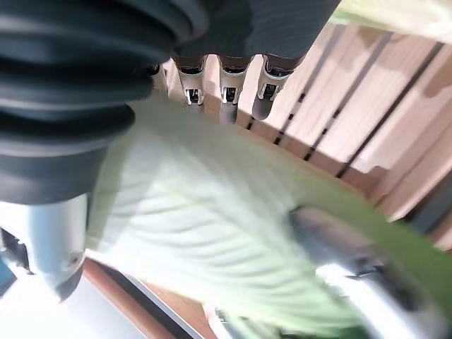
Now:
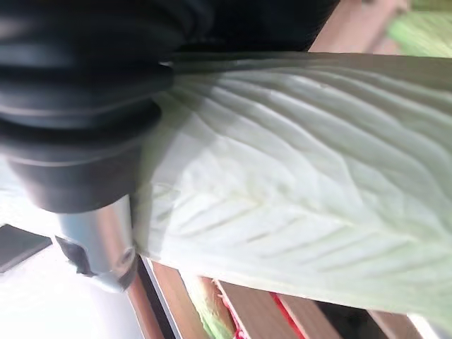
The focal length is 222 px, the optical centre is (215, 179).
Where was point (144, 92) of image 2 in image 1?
on the gripper
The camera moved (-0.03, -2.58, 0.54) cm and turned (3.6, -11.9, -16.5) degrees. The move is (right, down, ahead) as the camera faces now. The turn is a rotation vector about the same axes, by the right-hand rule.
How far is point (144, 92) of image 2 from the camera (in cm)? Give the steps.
Match in image 1: it moves with the camera, so can't triangulate
Estimated depth ~ 5.4 cm
